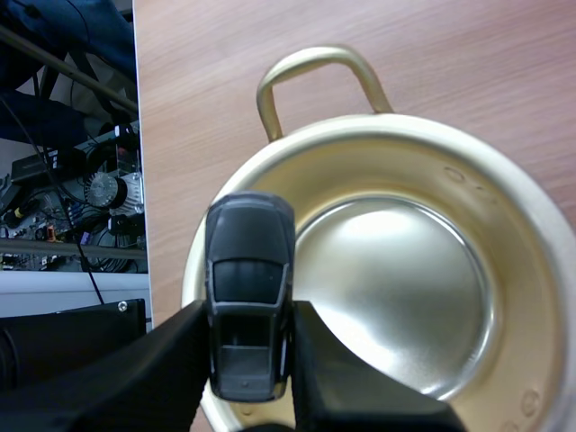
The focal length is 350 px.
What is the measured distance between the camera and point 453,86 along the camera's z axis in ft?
0.619

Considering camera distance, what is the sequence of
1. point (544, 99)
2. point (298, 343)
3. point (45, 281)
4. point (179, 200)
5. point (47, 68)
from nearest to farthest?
point (298, 343), point (544, 99), point (179, 200), point (45, 281), point (47, 68)

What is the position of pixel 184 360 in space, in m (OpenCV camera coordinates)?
(-0.027, 0.036, 0.089)

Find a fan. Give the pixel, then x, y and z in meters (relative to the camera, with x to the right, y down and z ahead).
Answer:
(104, 191), at (-0.433, -0.067, 0.812)

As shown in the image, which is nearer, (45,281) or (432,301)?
(432,301)

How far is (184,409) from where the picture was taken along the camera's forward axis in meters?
0.091

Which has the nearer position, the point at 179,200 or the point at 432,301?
the point at 432,301

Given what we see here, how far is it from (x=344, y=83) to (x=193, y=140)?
118 millimetres

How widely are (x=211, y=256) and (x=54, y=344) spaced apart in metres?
0.183

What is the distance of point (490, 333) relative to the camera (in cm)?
16.1

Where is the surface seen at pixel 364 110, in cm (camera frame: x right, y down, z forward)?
(4.6, -6.7, 21.3)

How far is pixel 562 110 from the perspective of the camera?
6.52 inches

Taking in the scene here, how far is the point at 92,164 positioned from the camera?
1.068 metres

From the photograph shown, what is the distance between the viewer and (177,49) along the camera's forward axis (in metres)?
0.279

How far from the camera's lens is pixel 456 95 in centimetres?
18.8

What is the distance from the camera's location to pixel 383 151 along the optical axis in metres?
0.153

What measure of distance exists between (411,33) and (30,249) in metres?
0.846

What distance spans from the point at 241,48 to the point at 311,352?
23.5cm
